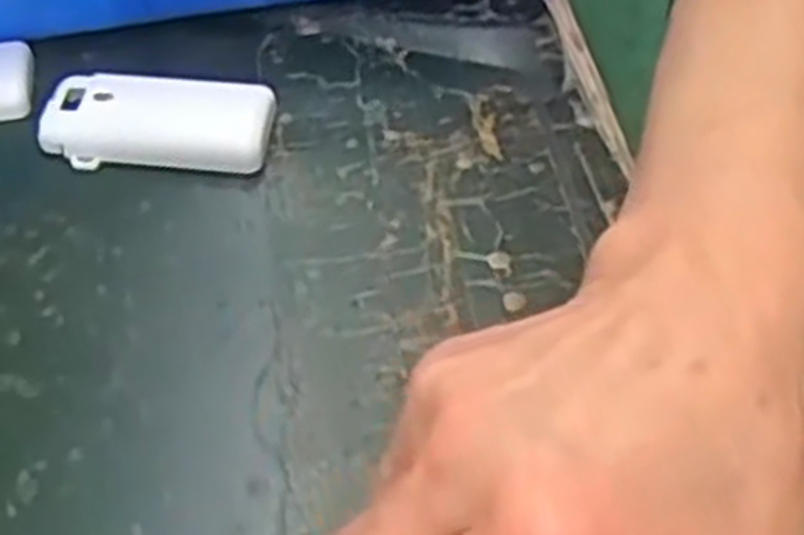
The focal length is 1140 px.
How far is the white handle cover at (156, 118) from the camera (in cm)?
46.1
